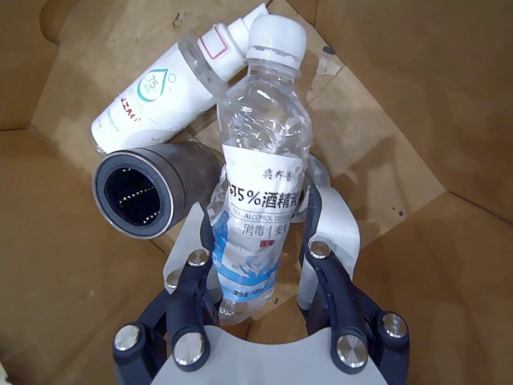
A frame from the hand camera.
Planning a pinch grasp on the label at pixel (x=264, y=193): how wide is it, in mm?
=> 39 mm
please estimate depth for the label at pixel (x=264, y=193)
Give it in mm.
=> 108 mm
